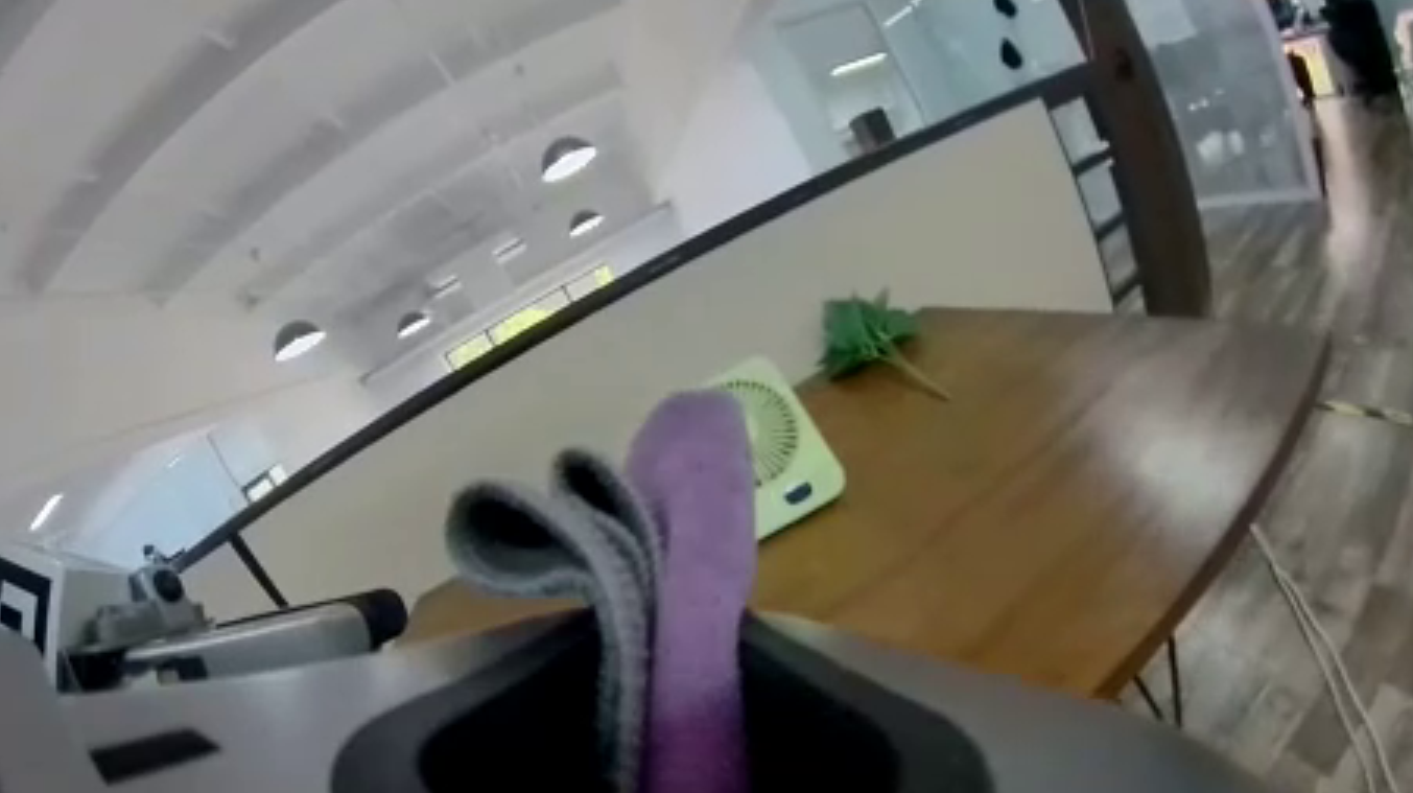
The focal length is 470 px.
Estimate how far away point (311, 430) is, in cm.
490.2
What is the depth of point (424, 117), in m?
3.65
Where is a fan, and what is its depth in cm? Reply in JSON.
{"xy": [800, 474], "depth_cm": 42.4}
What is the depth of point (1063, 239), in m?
0.81
